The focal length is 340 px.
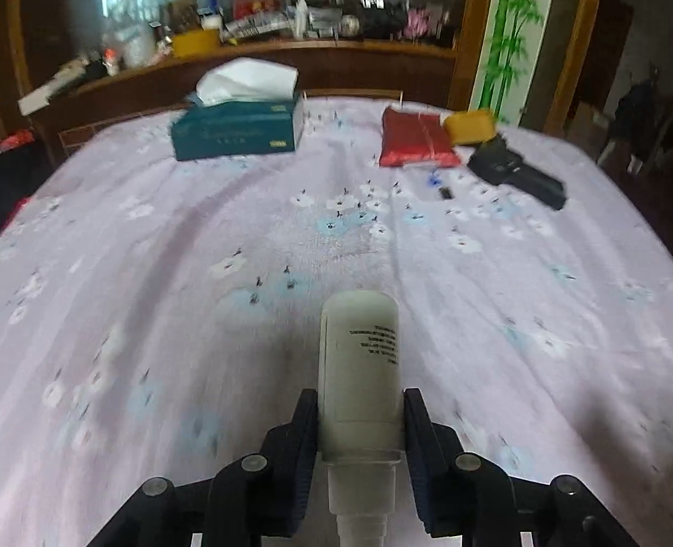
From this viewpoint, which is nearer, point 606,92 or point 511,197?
point 511,197

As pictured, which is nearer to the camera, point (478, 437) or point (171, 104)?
point (478, 437)

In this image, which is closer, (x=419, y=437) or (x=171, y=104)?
(x=419, y=437)

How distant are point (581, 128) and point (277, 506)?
3.671 metres

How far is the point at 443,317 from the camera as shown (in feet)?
0.662

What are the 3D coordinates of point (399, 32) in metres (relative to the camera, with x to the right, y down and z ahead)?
(0.118, -0.516, 0.569)

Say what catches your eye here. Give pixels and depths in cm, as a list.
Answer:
- white plastic bottle (360, 374): 9.8 cm
- purple floral bedspread (117, 276): 22.4 cm

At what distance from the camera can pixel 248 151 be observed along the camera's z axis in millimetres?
344

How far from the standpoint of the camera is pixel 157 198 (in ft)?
0.973

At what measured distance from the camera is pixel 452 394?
165 mm

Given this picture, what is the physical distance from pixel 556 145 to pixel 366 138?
0.337 m

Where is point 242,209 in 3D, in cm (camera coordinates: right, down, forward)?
(-8.0, -5.5, 27.5)

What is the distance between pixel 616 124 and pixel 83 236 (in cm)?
323.8

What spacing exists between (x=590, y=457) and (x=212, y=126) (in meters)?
0.432

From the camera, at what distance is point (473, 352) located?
0.183m

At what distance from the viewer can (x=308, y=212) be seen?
0.273 metres

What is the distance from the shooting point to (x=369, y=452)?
0.091m

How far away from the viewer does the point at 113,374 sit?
16.0cm
